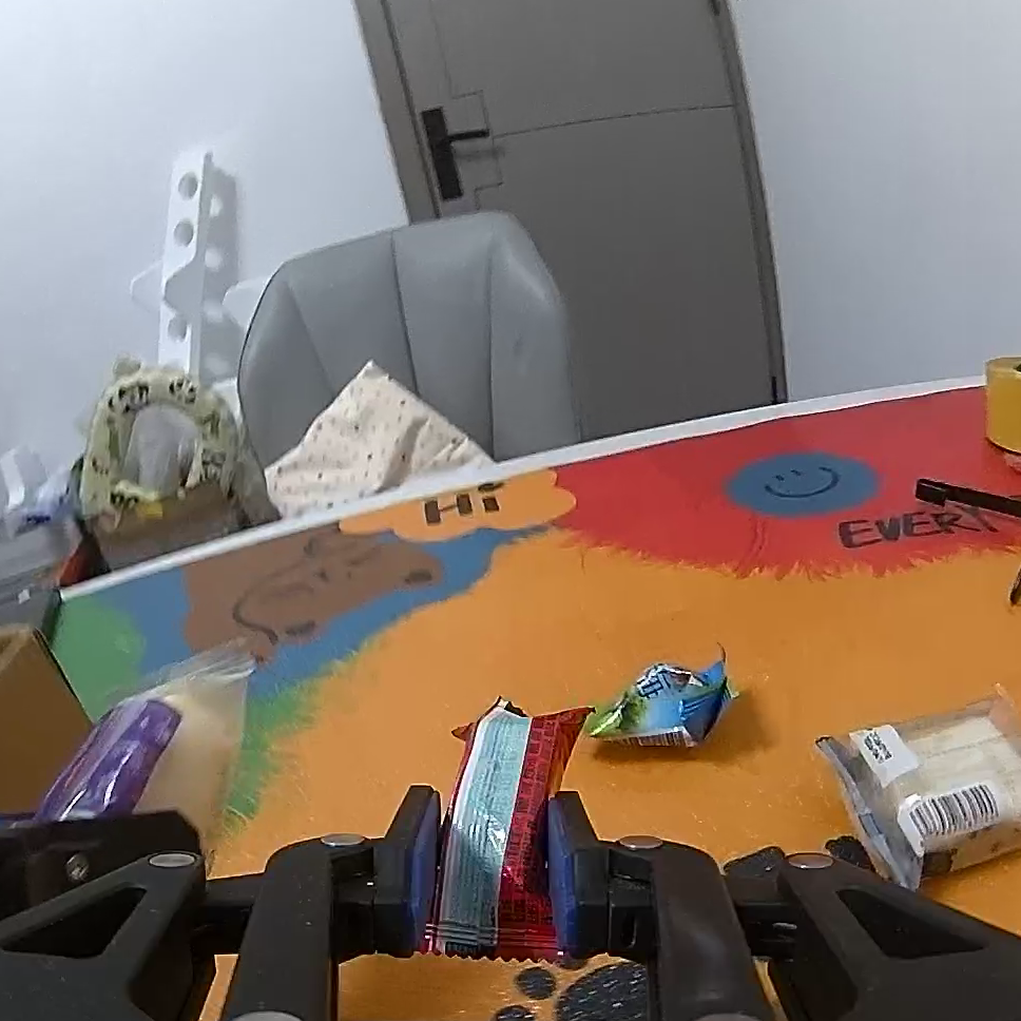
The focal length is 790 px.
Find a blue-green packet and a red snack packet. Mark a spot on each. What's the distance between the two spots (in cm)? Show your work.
Blue-green packet: pixel (673, 704), depth ~ 28.1 cm
Red snack packet: pixel (490, 908), depth ~ 11.5 cm
Gap across the image ~ 6.6 cm
Depth gap = 28.1 - 11.5 = 16.6 cm
Straight-line distance = sqrt(gap across the image**2 + depth gap**2) = sqrt(6.6**2 + 16.6**2) = 17.9 cm
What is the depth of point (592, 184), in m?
1.702
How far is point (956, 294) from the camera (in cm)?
104.5
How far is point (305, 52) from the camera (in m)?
1.475
